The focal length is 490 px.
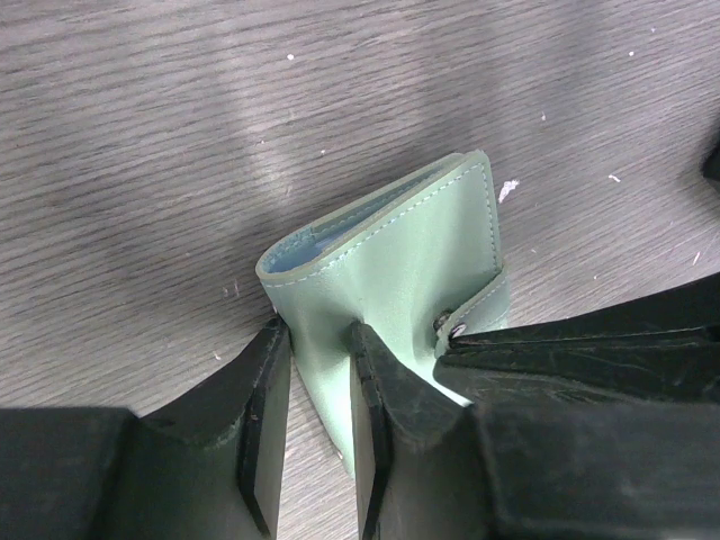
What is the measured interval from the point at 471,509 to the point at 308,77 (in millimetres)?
111

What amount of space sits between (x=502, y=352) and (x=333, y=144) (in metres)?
0.077

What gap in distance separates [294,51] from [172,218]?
0.166 ft

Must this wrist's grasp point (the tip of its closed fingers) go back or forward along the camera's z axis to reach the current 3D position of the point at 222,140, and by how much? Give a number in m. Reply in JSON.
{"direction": "back", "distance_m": 0.032}

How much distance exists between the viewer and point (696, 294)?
122mm

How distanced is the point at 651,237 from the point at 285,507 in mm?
220

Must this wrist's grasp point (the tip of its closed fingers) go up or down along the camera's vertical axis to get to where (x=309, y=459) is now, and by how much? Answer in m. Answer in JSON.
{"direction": "down", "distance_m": 0.055}

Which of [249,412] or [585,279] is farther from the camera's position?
[585,279]

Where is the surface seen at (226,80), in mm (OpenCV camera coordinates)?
(-31, -44, 111)

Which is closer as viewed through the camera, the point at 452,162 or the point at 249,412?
the point at 249,412

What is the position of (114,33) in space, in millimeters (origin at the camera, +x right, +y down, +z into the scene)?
(-50, -48, 95)

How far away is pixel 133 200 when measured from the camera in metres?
0.111

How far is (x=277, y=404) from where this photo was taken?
0.103 metres

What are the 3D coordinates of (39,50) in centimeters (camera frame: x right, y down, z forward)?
(-6.2, -4.3, 9.0)

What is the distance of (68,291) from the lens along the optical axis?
4.39 inches

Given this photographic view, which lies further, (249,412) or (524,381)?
(524,381)

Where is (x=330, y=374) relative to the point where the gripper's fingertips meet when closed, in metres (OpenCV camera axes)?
(0.005, 0.014, 0.003)

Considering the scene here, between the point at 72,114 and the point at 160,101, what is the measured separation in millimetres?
18

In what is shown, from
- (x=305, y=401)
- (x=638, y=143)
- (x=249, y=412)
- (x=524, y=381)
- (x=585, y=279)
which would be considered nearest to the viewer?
(x=249, y=412)

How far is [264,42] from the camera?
11.2 centimetres

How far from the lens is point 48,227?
0.339ft

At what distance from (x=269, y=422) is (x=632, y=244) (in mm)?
225

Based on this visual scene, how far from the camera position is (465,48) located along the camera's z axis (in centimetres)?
14.4

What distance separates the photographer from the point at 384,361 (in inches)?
4.26

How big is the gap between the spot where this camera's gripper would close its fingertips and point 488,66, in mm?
97

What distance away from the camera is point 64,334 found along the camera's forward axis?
0.115 meters

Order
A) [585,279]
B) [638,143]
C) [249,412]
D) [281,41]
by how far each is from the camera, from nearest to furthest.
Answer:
[249,412] < [281,41] < [638,143] < [585,279]
